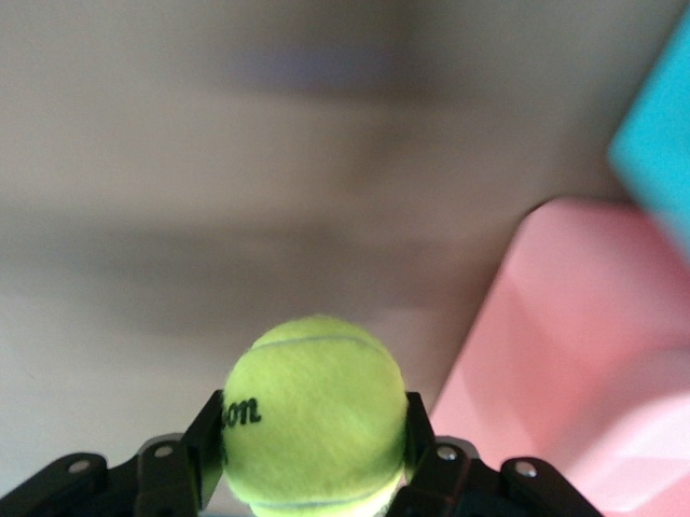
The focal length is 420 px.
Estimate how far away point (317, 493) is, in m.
0.115
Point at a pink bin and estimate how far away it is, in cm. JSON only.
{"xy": [571, 372], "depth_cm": 12.5}
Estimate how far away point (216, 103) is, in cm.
14.9
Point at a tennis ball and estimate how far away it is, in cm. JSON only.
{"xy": [315, 399], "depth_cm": 12.2}
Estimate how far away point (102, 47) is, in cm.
13.8
